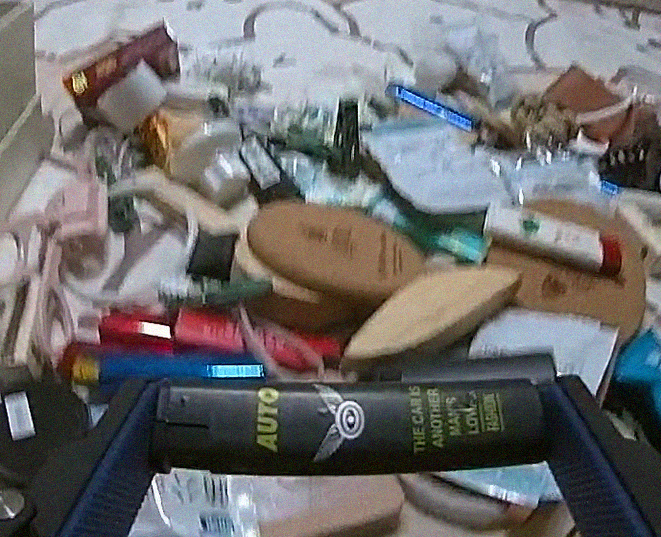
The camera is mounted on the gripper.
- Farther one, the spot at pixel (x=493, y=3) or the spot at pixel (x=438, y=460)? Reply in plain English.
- The spot at pixel (x=493, y=3), by depth.
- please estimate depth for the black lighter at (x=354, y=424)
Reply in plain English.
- Roughly 10.8 centimeters from the viewpoint.
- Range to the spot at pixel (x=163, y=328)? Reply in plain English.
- It's roughly 26.4 centimeters from the lens.
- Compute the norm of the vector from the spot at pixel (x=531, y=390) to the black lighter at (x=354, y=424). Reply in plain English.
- Roughly 3.6 centimeters in a straight line.
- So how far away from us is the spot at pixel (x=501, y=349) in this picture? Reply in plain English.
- Roughly 26.1 centimeters from the viewpoint.
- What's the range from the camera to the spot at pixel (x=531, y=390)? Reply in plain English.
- Estimated at 11.3 centimeters.
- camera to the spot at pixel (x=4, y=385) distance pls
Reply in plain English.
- 23.7 centimeters.
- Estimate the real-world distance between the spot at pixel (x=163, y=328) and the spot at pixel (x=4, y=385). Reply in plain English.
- My estimate is 8.2 centimeters.
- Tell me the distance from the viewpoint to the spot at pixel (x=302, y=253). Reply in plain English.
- 28.8 centimeters, roughly.
